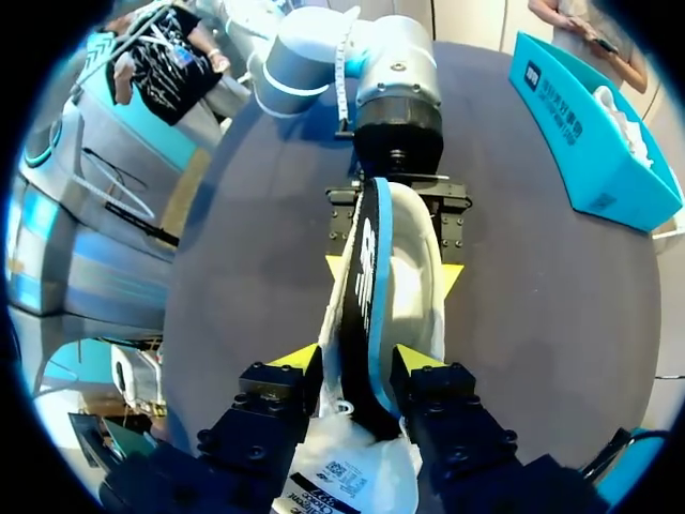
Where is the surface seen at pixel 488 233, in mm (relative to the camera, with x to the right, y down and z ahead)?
(147, -33, 222)

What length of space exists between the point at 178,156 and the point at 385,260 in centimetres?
261.7

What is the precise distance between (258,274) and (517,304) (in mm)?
305

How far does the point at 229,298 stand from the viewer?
26.3 centimetres

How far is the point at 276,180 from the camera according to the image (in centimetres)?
30.0

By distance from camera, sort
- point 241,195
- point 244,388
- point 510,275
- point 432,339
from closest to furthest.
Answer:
point 244,388 → point 432,339 → point 510,275 → point 241,195

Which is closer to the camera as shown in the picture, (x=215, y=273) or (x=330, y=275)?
(x=330, y=275)

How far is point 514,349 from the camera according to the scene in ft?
0.601

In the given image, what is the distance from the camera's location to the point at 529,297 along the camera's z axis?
7.63 inches

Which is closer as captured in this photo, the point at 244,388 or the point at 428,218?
the point at 244,388

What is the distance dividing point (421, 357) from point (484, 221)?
0.196 metres

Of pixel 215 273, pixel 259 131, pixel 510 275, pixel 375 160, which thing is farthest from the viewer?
pixel 259 131

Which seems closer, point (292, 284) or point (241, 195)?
point (292, 284)

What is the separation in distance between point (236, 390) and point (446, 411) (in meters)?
0.274

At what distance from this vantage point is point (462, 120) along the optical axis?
0.273 metres

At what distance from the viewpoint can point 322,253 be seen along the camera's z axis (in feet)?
0.831

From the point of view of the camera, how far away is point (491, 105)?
0.900ft

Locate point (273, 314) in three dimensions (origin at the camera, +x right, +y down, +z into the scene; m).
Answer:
(-0.098, 0.059, 0.245)

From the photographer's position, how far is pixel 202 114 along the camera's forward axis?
2.305 feet

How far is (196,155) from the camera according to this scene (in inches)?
67.03

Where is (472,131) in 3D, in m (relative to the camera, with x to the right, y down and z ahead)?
(0.172, -0.198, 0.264)

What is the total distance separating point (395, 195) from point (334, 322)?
84 mm

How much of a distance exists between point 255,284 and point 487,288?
0.882 feet
